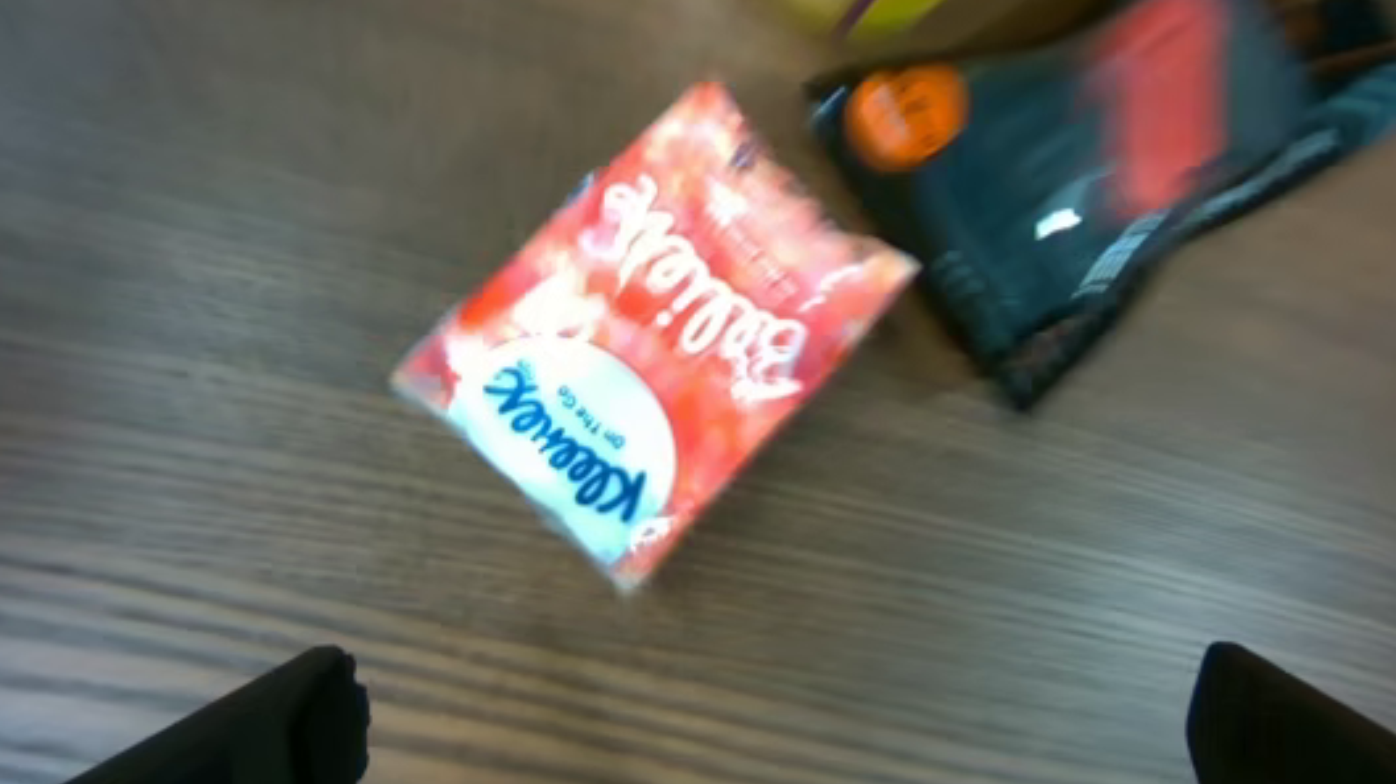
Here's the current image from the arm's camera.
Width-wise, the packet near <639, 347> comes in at 0.066 meters.
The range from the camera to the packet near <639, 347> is 0.131 meters.
